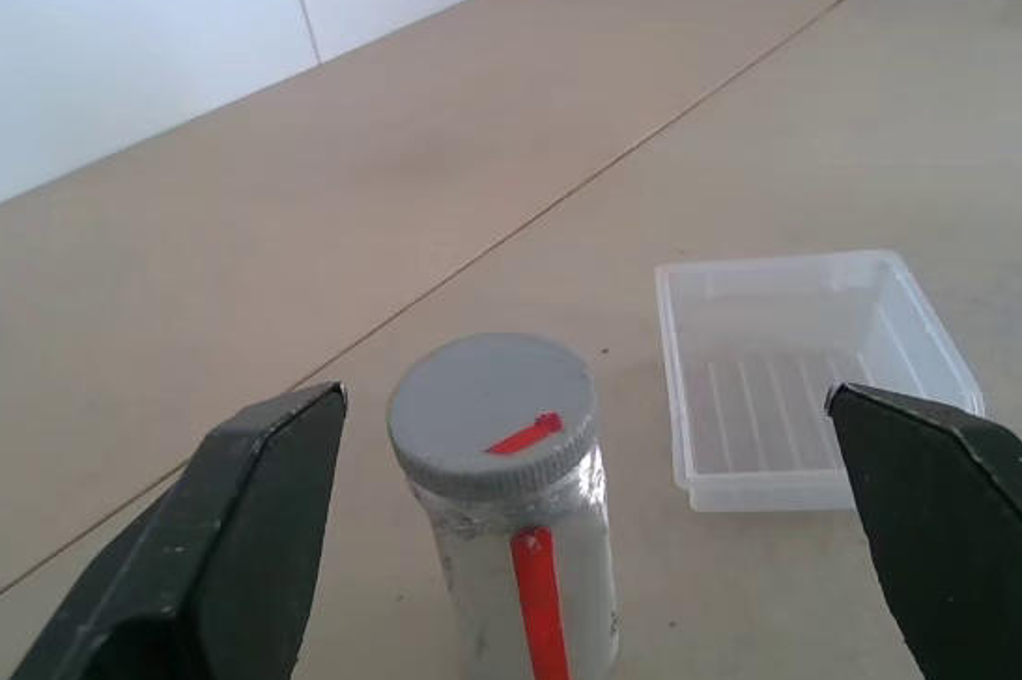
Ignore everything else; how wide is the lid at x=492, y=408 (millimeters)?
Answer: 46 mm
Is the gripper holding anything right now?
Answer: No, nothing
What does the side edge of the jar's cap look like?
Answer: It has fine vertical ridges running all the way around it.
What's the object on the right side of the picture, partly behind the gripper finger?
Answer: An empty clear plastic container
